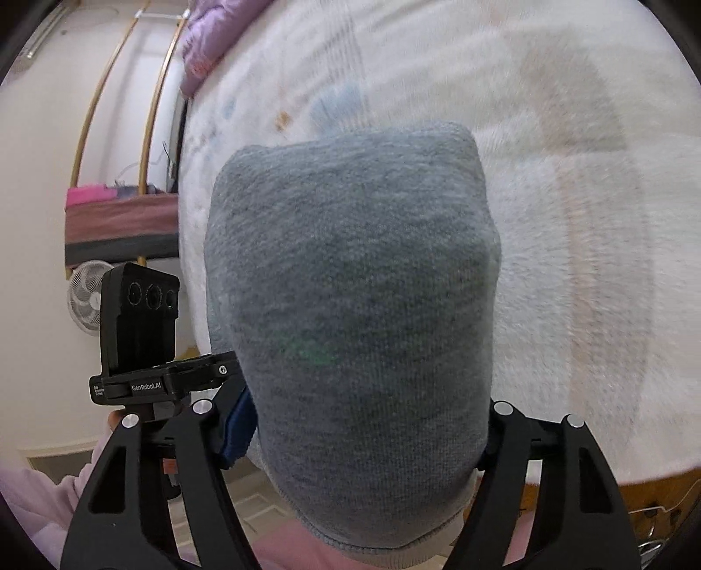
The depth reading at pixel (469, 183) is 70 mm.
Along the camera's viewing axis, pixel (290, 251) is 65 mm out.
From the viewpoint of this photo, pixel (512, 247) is 169 mm away.
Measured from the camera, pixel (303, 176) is 67 mm away.
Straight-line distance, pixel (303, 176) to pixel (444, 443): 86 mm.
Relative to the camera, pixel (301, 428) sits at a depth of 68 mm.
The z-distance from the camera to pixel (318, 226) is 64 mm.
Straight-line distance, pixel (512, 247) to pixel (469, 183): 129 mm.
